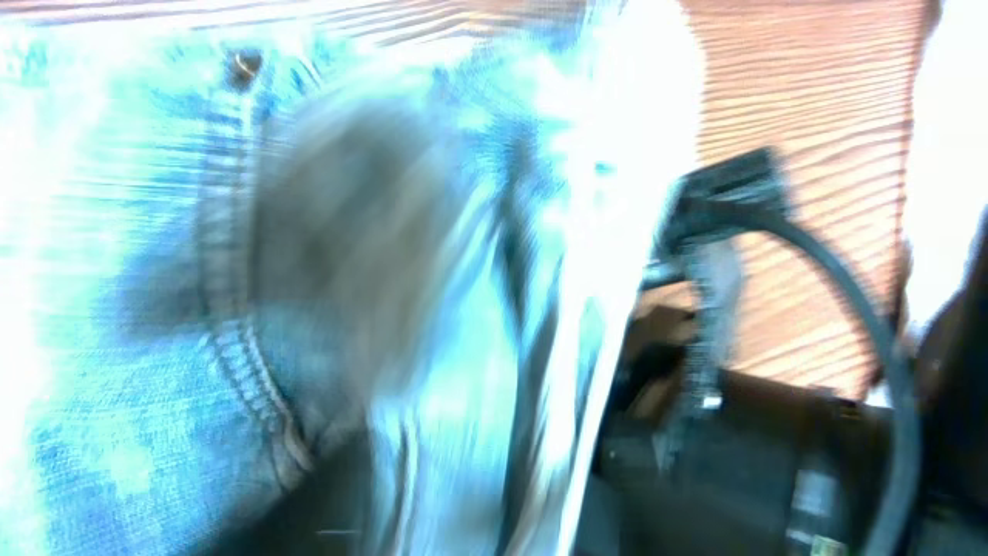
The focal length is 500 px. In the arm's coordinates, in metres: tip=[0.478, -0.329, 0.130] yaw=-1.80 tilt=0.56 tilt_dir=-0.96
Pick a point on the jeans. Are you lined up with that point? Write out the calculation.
Jeans: at (179, 406)
Where the gripper would land: (378, 344)
Offset right in the picture ≈ -0.074 m
Offset up in the picture ≈ -0.019 m
Picture right, in the arm's axes = (cos(yaw), sin(yaw)) = (cos(-1.80), sin(-1.80)) = (-0.227, -0.974)
Picture up, in the arm's axes = (-sin(yaw), cos(yaw)) = (0.974, -0.227)
Move = offset right × picture right + offset up × picture up = -0.074 × (-0.227, -0.974) + (-0.019) × (0.974, -0.227) = (-0.002, 0.076) m
Goal = tip + move = (0.478, -0.329) + (-0.002, 0.076) = (0.476, -0.253) m
Length of the move = √((-0.002)² + 0.076²) = 0.076 m
Lined up (within 0.02 m)? 0.076 ≥ 0.02, so no
